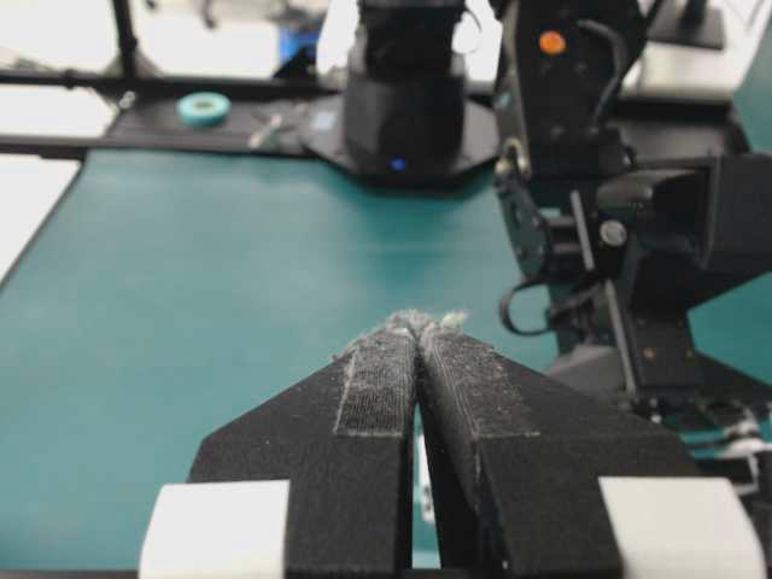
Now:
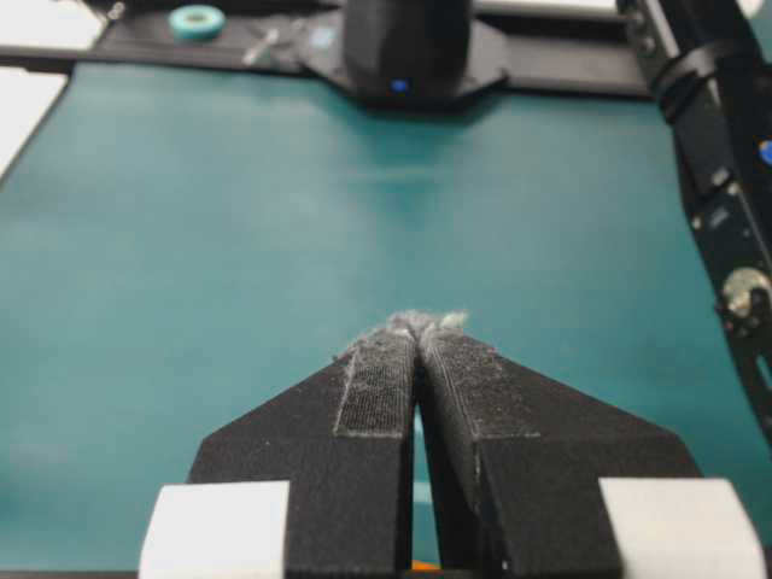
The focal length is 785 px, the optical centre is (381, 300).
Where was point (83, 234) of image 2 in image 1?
[95, 310]
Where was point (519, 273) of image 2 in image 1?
[518, 339]
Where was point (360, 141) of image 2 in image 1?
[361, 217]
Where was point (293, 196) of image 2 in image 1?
[297, 270]
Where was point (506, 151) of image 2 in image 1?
[501, 223]
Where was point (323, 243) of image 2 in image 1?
[327, 314]
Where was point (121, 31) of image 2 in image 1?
[131, 119]
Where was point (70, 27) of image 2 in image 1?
[83, 116]
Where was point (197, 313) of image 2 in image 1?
[205, 383]
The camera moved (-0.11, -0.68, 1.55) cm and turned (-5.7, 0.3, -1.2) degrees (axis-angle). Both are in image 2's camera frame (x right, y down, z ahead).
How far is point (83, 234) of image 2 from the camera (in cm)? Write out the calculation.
Same point in image 1: (95, 310)
Lens distortion: small
Corrected for the turn = (95, 310) rotated by (5.7, -0.3, 1.2) degrees = (90, 226)
Parallax in y = 226 − 234 = -8 px, too small to triangulate
Depth ≈ 54.4 cm
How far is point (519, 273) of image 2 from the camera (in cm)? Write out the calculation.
Same point in image 1: (518, 339)
Lens distortion: small
Corrected for the turn = (518, 339) rotated by (5.7, -0.3, 1.2) degrees = (514, 264)
Parallax in y = 264 − 273 = -9 px, too small to triangulate
Depth ≈ 54.6 cm
